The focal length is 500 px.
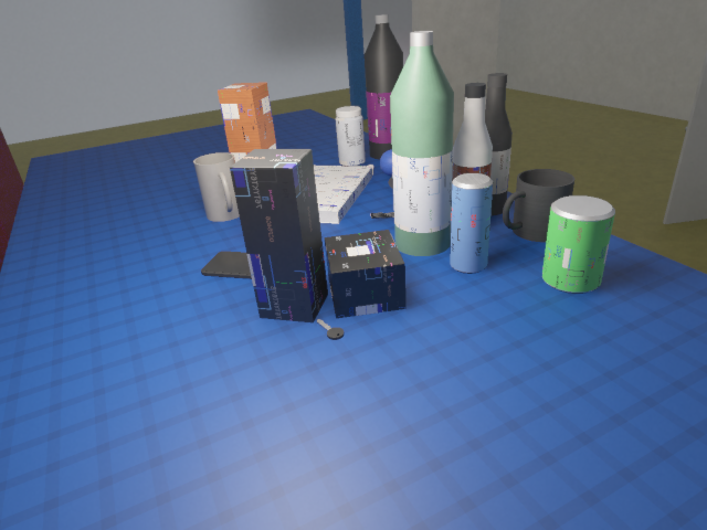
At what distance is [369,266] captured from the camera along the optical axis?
2.001 feet

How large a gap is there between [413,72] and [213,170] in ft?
1.365

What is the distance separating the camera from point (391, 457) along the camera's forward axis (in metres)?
0.445

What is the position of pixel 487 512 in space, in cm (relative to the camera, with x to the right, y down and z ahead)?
(10.6, 19.6, 39.3)

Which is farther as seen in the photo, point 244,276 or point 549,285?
point 244,276

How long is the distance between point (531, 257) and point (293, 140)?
0.873m

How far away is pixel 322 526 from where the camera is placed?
39.3 centimetres

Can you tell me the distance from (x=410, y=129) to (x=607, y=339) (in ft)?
1.177

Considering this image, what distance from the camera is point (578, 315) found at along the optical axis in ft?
1.993

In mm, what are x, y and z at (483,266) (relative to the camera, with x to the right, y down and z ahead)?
(184, 2, 706)

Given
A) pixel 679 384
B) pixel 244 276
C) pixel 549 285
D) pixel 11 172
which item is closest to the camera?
pixel 679 384

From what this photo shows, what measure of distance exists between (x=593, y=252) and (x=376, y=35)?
0.723 m

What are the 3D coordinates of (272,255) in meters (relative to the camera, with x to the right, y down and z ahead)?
(-0.097, -0.011, 0.596)

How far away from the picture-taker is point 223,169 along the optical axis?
899 millimetres

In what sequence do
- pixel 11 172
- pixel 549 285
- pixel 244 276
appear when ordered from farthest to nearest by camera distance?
pixel 11 172
pixel 244 276
pixel 549 285

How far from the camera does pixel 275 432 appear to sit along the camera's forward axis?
480mm

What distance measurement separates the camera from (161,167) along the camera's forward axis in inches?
50.32

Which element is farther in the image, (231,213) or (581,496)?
(231,213)

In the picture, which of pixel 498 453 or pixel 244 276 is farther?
pixel 244 276

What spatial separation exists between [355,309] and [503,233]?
32.0 centimetres

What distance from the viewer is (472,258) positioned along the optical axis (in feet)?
2.277

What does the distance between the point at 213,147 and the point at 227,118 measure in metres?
0.501

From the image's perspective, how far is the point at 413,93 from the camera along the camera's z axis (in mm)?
654
